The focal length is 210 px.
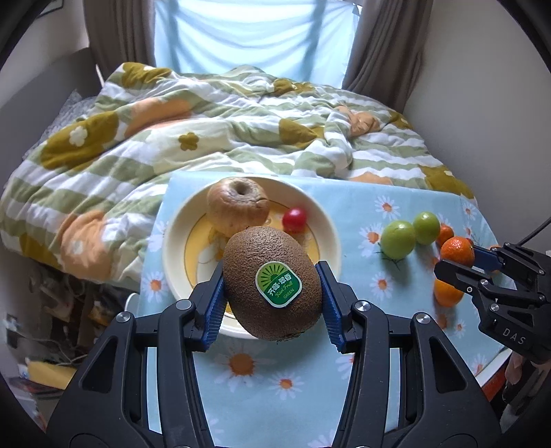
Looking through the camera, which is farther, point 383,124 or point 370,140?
point 383,124

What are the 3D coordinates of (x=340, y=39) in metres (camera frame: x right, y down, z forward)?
(0.439, -1.142, 1.021)

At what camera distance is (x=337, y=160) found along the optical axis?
0.563 m

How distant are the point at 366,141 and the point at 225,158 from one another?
57.9 centimetres

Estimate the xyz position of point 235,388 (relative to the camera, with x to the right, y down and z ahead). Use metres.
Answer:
(-0.039, 0.182, 0.157)

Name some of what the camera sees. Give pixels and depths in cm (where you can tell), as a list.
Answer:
- yellow duck plate [172,251]: 21.1 cm
- mandarin [456,251]
- brown kiwi [271,282]: 9.0 cm
- cherry tomato [294,219]: 25.4 cm
- wrinkled apple [238,206]: 20.9 cm

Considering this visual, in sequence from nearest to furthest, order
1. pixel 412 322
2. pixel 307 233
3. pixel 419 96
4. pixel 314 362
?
pixel 412 322 < pixel 314 362 < pixel 307 233 < pixel 419 96

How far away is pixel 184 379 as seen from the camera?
4.2cm

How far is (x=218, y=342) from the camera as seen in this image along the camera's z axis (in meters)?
0.187

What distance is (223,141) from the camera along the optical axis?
0.630 meters

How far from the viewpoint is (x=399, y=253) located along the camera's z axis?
9.63 inches

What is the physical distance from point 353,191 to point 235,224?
218mm

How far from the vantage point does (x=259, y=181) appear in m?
0.282

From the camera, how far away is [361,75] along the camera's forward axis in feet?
3.582

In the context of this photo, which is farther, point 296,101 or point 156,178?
point 296,101

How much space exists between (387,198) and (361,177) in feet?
0.935

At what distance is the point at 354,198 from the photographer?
330 millimetres

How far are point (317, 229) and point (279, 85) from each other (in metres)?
0.949
